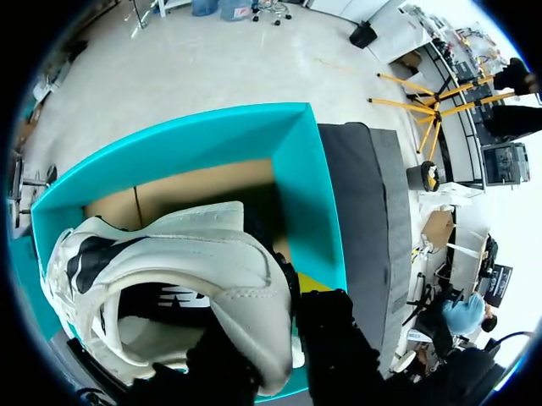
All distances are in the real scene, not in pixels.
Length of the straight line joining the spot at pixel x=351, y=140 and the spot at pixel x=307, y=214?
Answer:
20.7 centimeters.
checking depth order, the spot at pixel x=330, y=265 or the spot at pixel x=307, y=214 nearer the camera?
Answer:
The spot at pixel x=330, y=265.
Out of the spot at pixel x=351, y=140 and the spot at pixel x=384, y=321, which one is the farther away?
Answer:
The spot at pixel x=384, y=321.
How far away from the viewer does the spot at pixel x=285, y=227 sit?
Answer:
25.6 centimeters.
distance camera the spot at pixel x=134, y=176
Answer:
15.1 centimeters.
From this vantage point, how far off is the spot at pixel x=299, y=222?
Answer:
19.6 centimeters.
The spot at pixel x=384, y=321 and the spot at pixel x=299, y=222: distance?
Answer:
40.3 centimeters.
